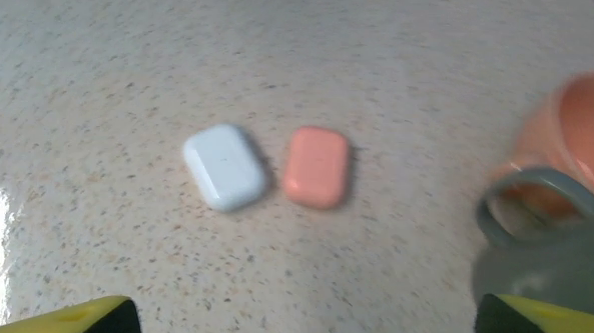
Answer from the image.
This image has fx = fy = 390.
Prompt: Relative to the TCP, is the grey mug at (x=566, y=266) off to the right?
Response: Yep.

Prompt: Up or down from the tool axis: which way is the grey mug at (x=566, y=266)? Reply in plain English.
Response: In the end effector's frame, the vertical direction toward the grey mug at (x=566, y=266) is down.

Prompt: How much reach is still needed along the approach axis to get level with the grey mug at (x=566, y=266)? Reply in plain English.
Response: Along the gripper's pointing direction, the grey mug at (x=566, y=266) lies ahead of the fingertips by 8.8 cm.

